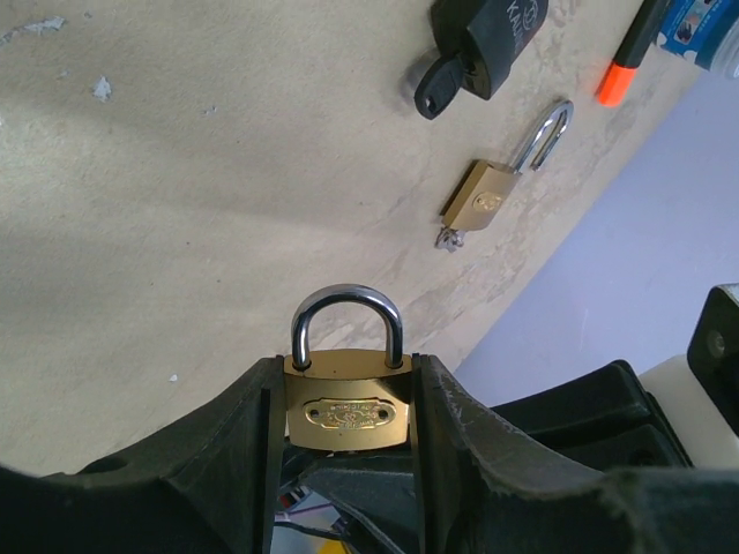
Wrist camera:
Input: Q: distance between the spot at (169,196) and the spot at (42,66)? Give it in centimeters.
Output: 6.2 centimeters
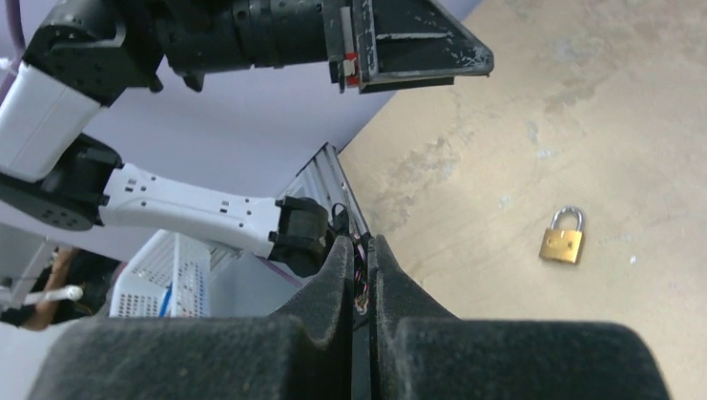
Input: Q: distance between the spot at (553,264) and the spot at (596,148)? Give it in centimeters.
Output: 13.2 centimeters
